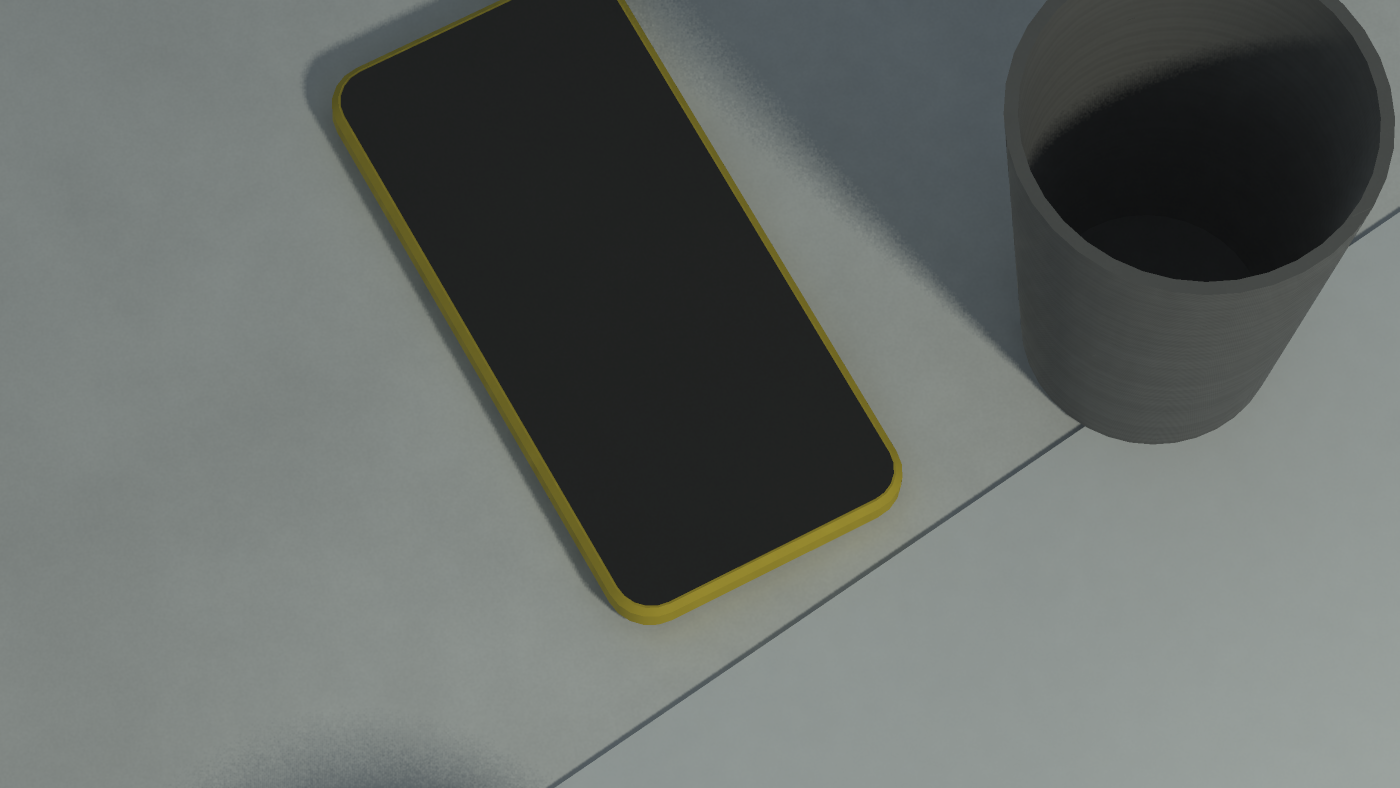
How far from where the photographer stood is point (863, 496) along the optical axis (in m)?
1.425

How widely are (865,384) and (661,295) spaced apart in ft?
0.164

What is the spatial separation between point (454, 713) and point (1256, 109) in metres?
0.219

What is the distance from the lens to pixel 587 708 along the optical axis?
1.412 meters

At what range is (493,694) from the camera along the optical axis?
141.3 centimetres

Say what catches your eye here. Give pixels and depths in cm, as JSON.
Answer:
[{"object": "cup", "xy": [1183, 194], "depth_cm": 144.9}]

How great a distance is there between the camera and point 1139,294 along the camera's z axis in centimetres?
134.2

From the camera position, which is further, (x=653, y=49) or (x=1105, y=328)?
(x=653, y=49)

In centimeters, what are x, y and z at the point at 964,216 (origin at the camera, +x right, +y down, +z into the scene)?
(6.0, -4.0, 146.2)

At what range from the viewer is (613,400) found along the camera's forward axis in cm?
143.2

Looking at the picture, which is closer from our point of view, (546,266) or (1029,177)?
(1029,177)

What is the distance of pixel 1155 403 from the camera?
1.410m

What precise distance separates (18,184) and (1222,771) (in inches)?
11.88

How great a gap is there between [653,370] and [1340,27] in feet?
0.585

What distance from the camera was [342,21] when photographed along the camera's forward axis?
1476 mm

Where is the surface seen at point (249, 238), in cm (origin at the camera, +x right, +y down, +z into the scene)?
(-10.2, -3.5, 145.4)

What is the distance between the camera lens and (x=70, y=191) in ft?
4.781
